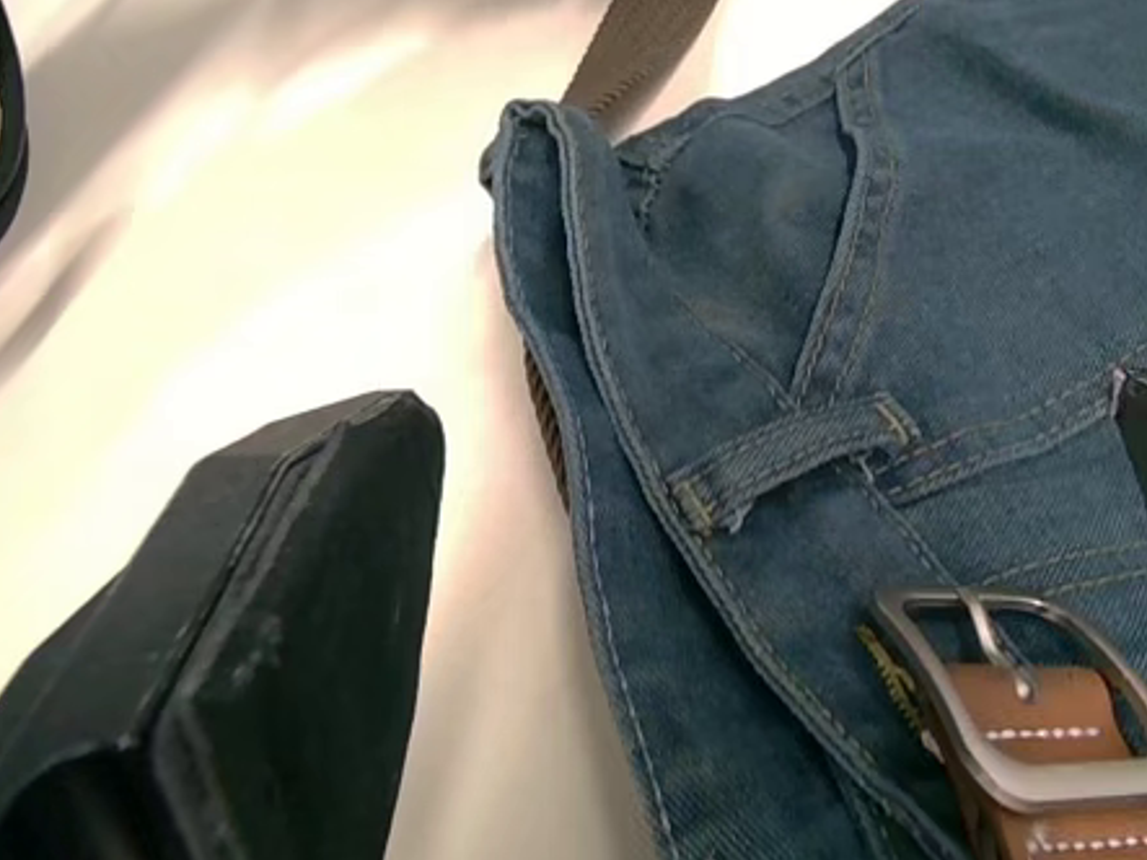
Should a planner that only sees the right half of the picture be able to grasp the silver buckle? Format: JSON
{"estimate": "yes"}
To get the silver buckle out of the picture by the shortest sideways route, do I slide it right or left? Format: JSON
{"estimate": "right"}
